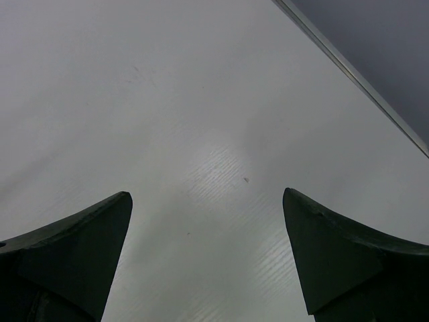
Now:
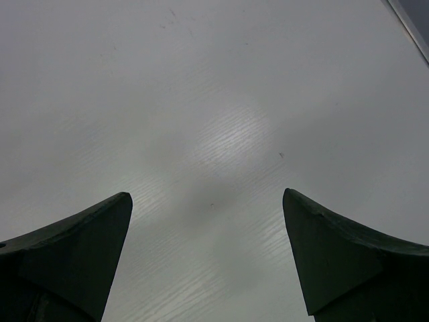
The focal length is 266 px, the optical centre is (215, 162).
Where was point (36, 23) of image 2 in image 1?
[15, 91]
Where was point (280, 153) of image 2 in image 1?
[246, 178]
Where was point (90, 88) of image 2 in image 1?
[67, 142]
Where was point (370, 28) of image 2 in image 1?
[307, 62]
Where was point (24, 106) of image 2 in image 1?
[6, 165]
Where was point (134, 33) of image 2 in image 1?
[104, 90]
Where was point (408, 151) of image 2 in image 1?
[359, 161]
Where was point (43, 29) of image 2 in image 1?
[22, 95]
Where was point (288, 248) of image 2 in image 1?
[266, 266]
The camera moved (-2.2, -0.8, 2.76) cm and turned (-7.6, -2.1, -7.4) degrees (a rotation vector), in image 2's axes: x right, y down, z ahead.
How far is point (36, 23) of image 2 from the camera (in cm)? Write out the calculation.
Match in image 1: (15, 91)
Lens distortion: small
With the camera's turn undone = (15, 91) rotated by (7.6, 2.1, 7.4) degrees = (33, 28)
Disparity in y = 28 − 23 = 5 px, too small to triangulate
Depth by eye ≈ 28.7 cm
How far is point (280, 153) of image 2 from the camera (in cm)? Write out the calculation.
Match in image 1: (246, 178)
Lens distortion: small
With the camera's turn undone = (246, 178) rotated by (7.6, 2.1, 7.4) degrees = (256, 147)
Disparity in x = 256 − 280 = -24 px
Pixels from centre = 256 − 215 = 41 px
Depth = (focal length × move right − pixels from centre × move ahead) ÷ disparity = (266 × (-2.2) − 41 × 2.76) ÷ (-24) = (-585.2 − 113.16) ÷ (-24) = -698.36 ÷ (-24) = 29.1 cm
